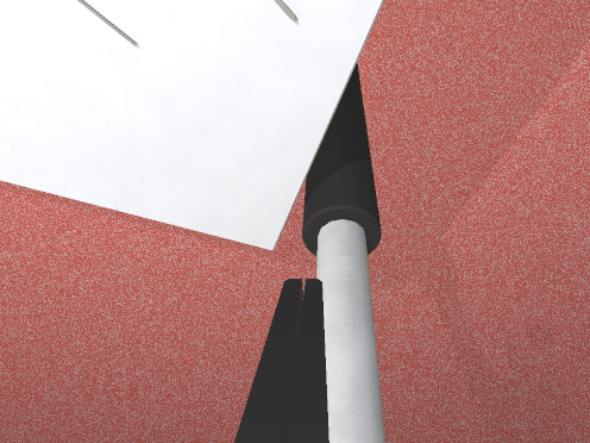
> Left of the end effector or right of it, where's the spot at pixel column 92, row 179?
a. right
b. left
b.
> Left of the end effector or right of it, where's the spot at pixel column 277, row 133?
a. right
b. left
b.
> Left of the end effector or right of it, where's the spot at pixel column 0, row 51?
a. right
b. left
b.
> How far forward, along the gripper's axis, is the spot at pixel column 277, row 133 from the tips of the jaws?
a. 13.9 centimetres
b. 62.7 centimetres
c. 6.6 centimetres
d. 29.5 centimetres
d.
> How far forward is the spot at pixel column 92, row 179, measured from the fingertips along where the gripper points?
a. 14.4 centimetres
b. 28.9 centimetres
b.
